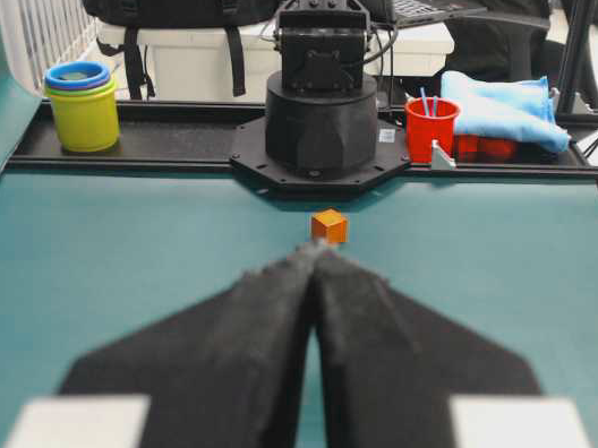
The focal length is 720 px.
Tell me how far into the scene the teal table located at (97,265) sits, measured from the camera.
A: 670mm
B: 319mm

A: 670mm

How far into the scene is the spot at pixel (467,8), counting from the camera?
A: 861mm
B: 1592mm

B: 1592mm

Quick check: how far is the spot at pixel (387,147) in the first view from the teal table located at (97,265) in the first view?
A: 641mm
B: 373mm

B: 373mm

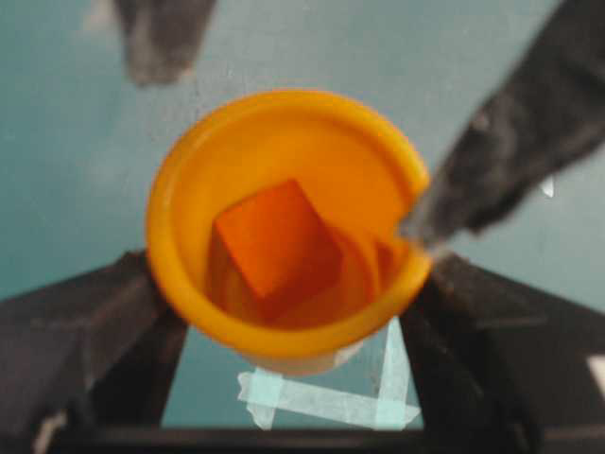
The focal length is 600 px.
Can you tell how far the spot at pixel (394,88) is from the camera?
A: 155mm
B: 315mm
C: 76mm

B: 315mm

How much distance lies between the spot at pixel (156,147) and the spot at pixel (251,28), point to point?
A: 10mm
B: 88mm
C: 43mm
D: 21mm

B: 88mm

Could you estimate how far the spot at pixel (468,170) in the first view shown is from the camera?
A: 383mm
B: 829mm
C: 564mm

B: 829mm

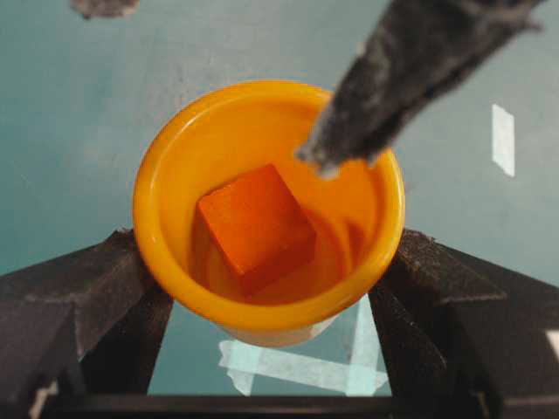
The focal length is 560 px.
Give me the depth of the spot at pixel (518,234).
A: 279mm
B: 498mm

A: 279mm

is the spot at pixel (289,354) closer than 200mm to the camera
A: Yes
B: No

B: No

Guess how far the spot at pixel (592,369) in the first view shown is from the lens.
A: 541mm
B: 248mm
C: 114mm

A: 541mm

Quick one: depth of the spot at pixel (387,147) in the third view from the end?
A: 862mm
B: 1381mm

A: 862mm

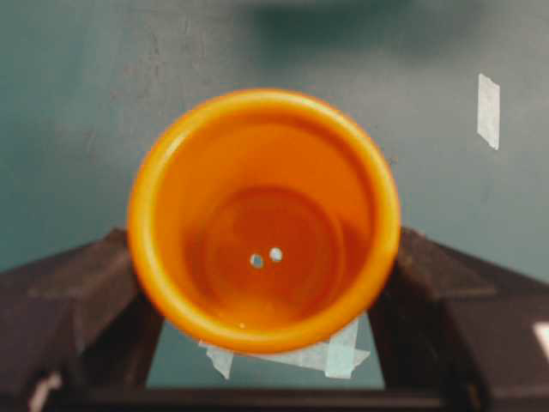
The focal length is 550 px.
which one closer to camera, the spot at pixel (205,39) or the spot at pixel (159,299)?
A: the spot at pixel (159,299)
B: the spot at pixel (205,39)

A: the spot at pixel (159,299)

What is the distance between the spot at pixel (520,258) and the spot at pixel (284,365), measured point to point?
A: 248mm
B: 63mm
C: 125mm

C: 125mm

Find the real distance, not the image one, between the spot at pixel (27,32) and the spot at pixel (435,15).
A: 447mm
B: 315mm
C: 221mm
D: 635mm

C: 221mm

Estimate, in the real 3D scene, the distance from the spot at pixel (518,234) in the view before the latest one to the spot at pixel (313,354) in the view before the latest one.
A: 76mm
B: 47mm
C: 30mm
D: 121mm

D: 121mm

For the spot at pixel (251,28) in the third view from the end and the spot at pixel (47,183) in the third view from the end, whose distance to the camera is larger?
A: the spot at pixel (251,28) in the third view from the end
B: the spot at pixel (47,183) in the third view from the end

A: the spot at pixel (251,28) in the third view from the end

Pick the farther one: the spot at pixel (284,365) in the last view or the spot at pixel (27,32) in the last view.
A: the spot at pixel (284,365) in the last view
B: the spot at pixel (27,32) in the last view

B: the spot at pixel (27,32) in the last view

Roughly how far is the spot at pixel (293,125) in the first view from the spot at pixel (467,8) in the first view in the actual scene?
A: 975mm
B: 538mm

A: 975mm

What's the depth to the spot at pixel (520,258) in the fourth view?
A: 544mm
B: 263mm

B: 263mm

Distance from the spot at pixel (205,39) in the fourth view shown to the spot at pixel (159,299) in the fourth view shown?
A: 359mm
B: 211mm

B: 211mm

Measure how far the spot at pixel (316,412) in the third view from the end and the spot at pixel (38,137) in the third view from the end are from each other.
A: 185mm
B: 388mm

A: 185mm

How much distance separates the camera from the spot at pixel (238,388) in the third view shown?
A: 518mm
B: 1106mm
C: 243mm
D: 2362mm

C: 243mm

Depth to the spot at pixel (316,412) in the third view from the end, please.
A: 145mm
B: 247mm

B: 247mm

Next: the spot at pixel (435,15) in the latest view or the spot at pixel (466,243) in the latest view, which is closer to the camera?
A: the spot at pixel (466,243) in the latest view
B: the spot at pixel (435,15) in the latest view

A: the spot at pixel (466,243) in the latest view

